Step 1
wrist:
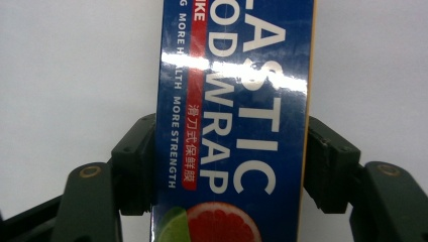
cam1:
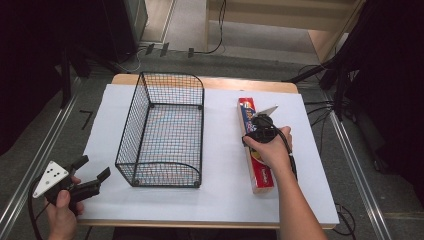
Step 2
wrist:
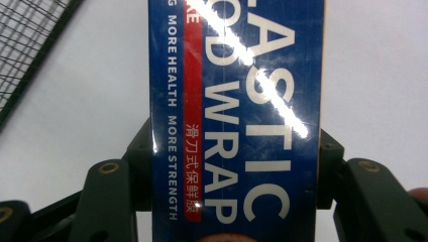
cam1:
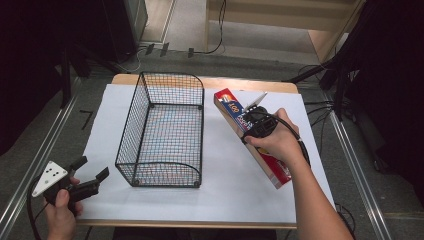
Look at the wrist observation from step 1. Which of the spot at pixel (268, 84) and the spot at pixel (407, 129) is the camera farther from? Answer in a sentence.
The spot at pixel (407, 129) is the more distant one.

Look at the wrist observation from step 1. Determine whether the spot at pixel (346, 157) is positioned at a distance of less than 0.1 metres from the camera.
yes

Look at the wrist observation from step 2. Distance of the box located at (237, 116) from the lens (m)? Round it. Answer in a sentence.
The box located at (237, 116) sits about 0.06 metres away.

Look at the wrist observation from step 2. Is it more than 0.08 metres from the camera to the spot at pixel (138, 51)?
yes

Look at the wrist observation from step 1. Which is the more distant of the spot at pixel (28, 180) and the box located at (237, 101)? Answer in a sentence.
The farther one is the spot at pixel (28, 180).

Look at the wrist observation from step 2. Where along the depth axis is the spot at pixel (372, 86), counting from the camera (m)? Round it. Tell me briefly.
Somewhere near 0.20 metres.

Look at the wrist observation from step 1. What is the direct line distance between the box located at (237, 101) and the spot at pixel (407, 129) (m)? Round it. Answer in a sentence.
My estimate is 0.11 metres.

